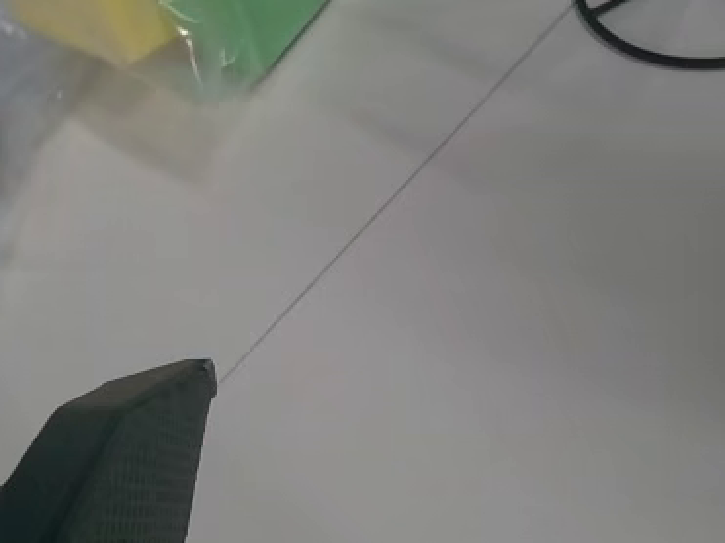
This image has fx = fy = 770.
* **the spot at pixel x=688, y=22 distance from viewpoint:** 31.4 centimetres
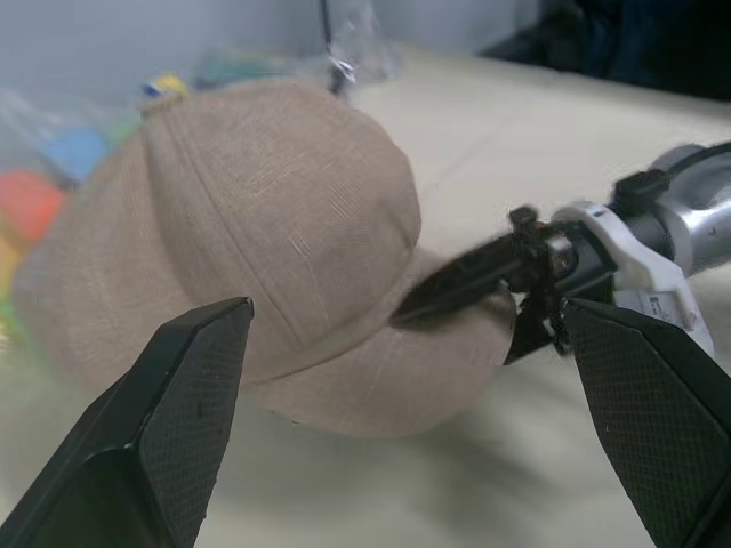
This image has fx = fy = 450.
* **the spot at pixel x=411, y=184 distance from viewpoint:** 20.0 centimetres
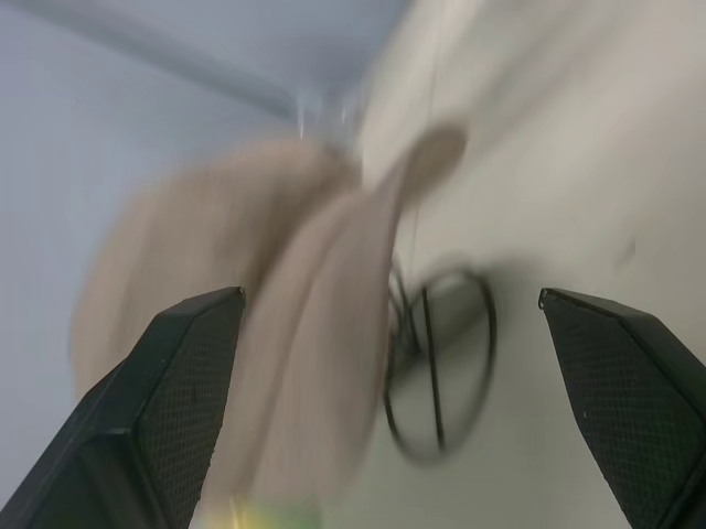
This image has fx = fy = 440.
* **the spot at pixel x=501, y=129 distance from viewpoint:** 29.4 centimetres
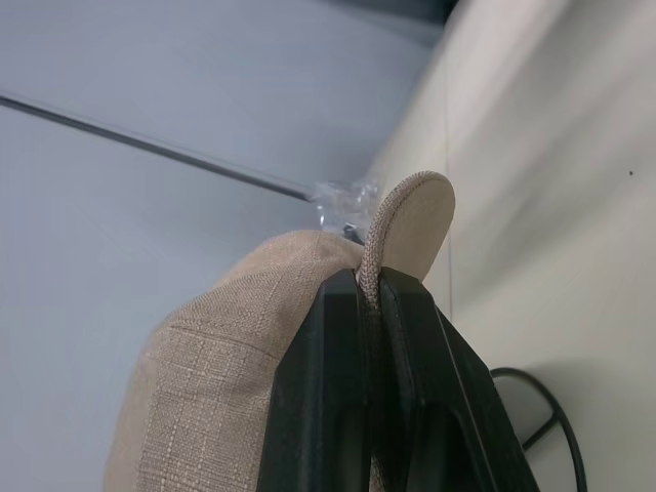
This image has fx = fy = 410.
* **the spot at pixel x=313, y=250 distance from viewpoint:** 13.7 centimetres
